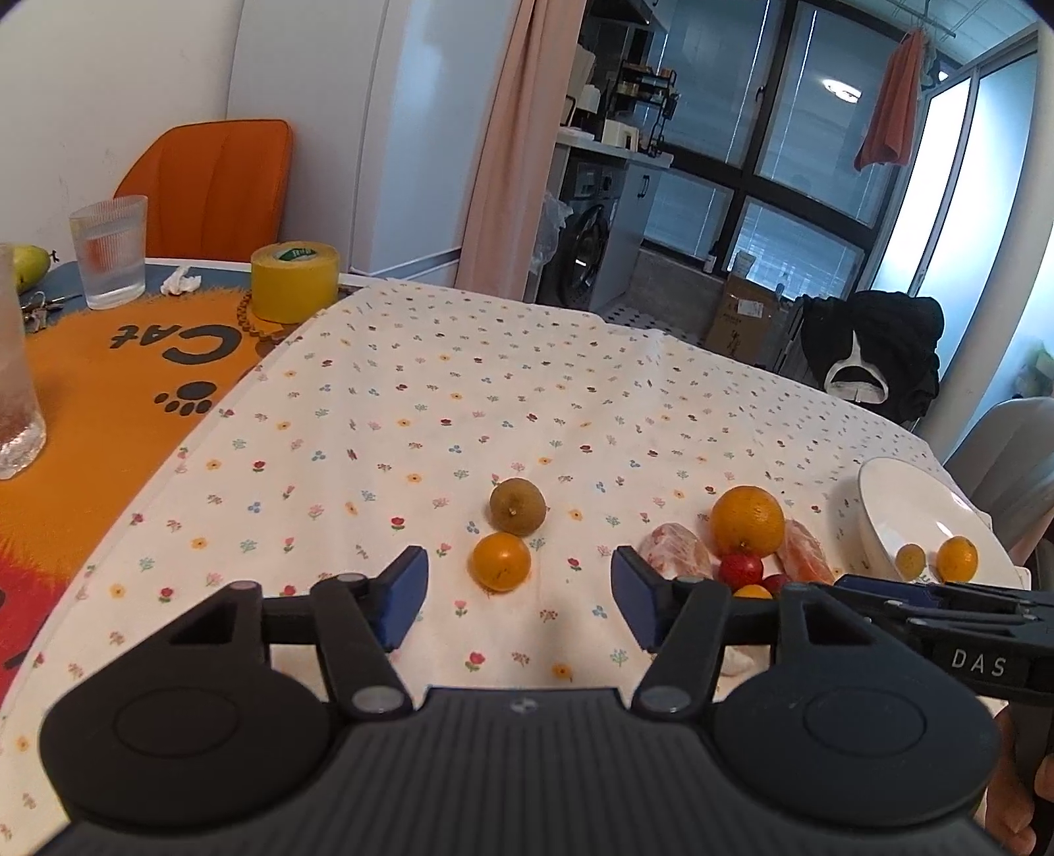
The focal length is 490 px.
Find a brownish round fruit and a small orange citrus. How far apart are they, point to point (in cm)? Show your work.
Brownish round fruit: pixel (518, 505), depth ≈ 22.9 cm
Small orange citrus: pixel (500, 560), depth ≈ 20.2 cm
Difference across the image ≈ 2.1 cm
Depth difference = 22.9 − 20.2 = 2.7 cm
Straight-line distance = √(difference across the image² + depth difference²) = √(2.1² + 2.7²) = 3.4 cm
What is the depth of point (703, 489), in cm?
30.0
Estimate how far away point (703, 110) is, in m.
2.16
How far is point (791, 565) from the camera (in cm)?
24.5
